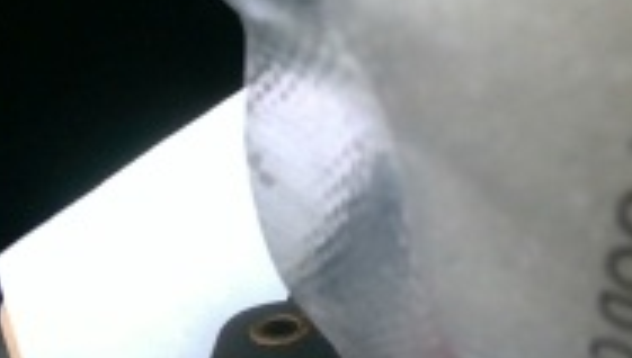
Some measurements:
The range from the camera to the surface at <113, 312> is 36.0 cm.
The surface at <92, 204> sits 42.5 cm from the camera.
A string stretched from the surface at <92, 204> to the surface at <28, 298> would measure 5.9 cm.
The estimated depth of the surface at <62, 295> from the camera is 38.4 cm.
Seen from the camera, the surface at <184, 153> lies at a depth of 42.1 cm.
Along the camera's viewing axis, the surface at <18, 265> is 41.7 cm out.
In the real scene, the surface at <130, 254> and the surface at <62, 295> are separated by 3.7 cm, point to point.
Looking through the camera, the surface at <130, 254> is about 38.1 cm away.
